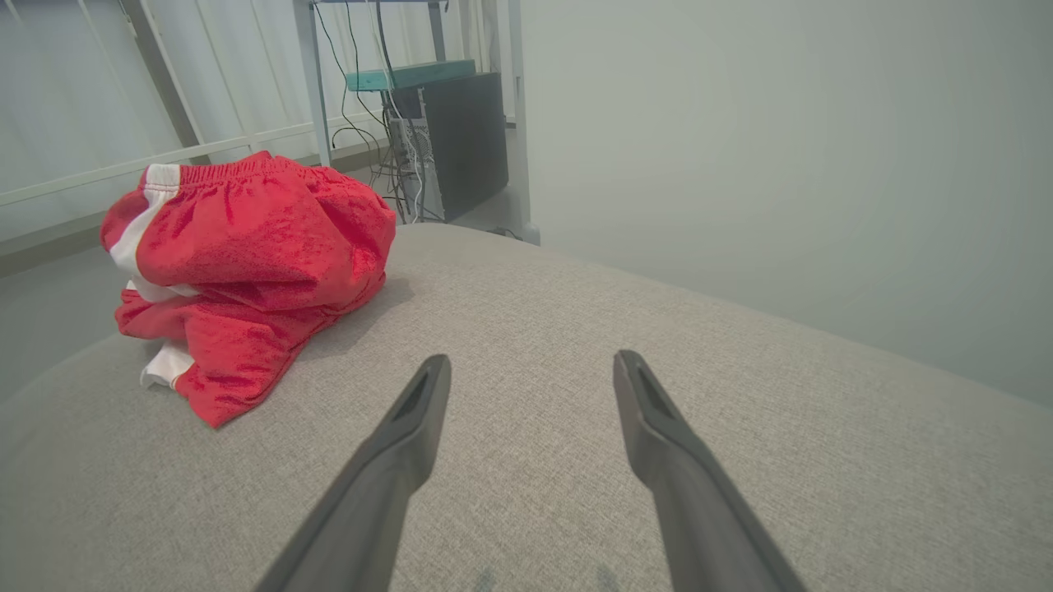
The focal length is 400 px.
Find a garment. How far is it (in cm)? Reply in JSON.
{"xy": [250, 239], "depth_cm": 23.7}
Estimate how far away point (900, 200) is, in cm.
43.9
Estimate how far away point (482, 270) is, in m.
0.40
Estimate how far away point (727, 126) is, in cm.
52.0
